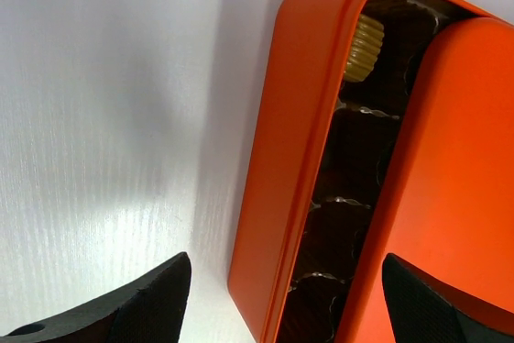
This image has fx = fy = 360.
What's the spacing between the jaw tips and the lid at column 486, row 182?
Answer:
4.2 inches
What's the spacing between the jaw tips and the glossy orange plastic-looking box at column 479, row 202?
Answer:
4.0 inches
